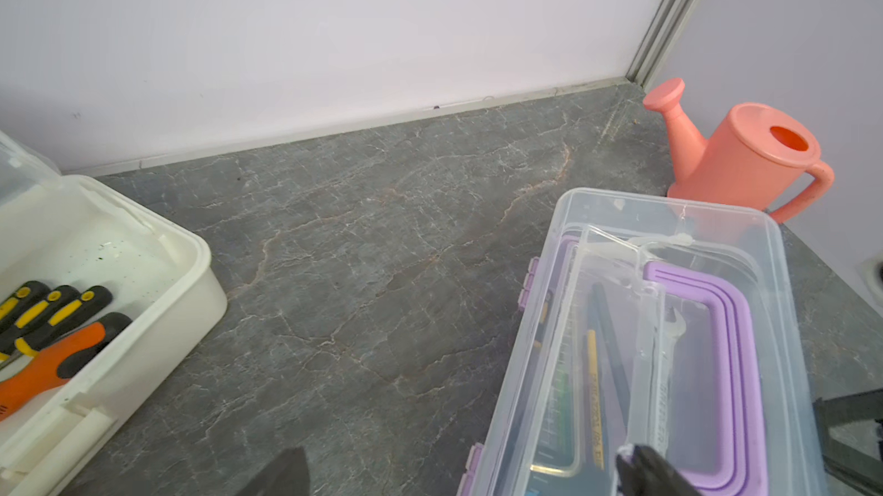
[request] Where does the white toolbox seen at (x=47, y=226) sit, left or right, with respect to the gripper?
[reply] left
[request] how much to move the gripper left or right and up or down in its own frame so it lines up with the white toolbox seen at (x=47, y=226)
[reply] left 32.6 centimetres / down 2.6 centimetres
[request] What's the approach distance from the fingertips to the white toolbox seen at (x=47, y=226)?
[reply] approximately 21.3 centimetres
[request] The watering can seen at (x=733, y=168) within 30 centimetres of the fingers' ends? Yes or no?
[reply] no
